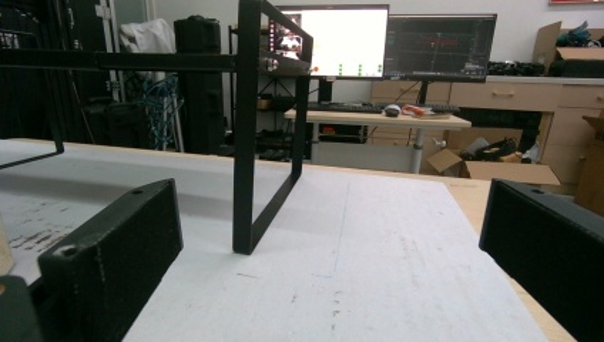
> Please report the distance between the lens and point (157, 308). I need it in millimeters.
183 millimeters
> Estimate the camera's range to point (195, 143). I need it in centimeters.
250.5 centimeters
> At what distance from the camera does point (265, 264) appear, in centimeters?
23.0 centimeters
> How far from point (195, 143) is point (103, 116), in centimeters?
79.8 centimeters
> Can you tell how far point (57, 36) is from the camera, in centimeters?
114.9 centimeters
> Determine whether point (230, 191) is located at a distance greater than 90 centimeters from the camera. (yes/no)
No
